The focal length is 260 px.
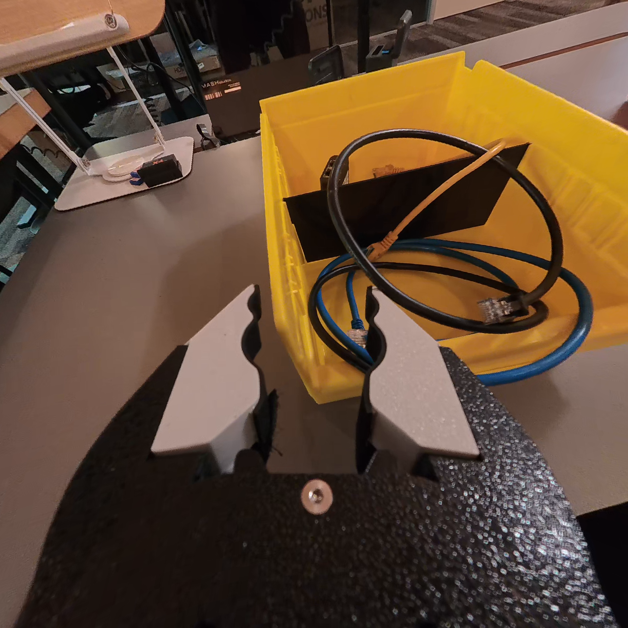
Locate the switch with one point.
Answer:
(331, 171)

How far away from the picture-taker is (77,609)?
0.038 m

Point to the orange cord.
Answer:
(442, 190)

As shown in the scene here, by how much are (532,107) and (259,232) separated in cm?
26.4

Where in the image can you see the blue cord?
(531,371)

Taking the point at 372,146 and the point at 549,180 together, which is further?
the point at 372,146

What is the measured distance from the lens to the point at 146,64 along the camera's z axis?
261.5 cm

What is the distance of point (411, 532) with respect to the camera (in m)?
0.045

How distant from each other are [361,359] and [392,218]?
0.152 metres

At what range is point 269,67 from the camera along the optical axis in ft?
1.637

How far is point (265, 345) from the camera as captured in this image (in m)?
0.229

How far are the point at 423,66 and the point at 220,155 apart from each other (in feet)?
1.085

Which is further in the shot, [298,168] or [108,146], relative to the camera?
[108,146]

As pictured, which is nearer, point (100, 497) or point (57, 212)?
point (100, 497)

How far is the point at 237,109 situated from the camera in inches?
20.60

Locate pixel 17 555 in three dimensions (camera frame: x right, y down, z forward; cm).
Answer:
(-19.0, 15.5, 16.9)

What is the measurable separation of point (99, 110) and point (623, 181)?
8.723 ft

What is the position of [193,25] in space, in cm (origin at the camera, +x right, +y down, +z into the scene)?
(-131.3, -314.1, 287.0)

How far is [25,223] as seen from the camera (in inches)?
67.67

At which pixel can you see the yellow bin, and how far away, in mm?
[560, 190], 185 mm

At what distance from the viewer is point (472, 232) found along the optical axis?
0.261 meters
